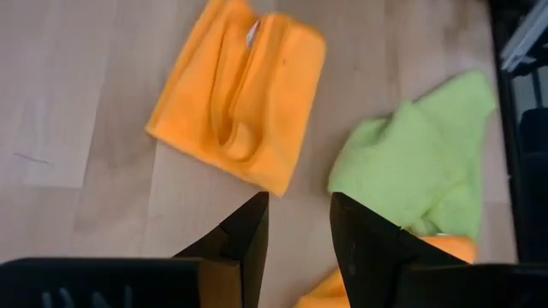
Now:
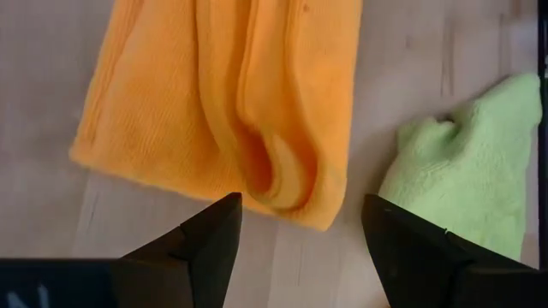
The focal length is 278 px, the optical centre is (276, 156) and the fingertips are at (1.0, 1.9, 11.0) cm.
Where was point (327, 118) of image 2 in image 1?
[288, 123]
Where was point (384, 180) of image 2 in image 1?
[335, 162]
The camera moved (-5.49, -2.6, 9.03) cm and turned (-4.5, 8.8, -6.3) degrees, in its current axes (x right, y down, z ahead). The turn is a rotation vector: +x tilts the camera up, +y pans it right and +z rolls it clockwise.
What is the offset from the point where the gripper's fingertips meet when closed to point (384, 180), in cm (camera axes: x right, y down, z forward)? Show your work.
Match in image 1: (335, 162)
Lens distortion: small
With the camera's turn undone = (335, 162) rotated by (4.5, -8.8, 6.3) degrees = (292, 144)
Parallax in x = 292 − 384 = -92 px
Pixels from centre = 292 − 276 = 16 px
Depth = (focal length × move right − pixels from centre × move ahead) / parallax = (278 × (-5.49) − 16 × 9.03) / (-92) = (-1526.22 − 144.48) / (-92) = -1670.7 / (-92) = 18.2 cm
Right of the camera = (x − centre x) × depth / focal length = (384 − 276) × 18.2 / 278 = 7.1 cm
Down from the camera = (y − centre y) × depth / focal length = (180 − 156) × 18.2 / 278 = 1.6 cm
From the fingertips = (right, down, depth) − fingertips = (7.1, 1.6, 18.2) − (1.0, 1.9, 11.0) = (6.1, -0.3, 7.2) cm
If I closed now, would that point be between the fingertips? no
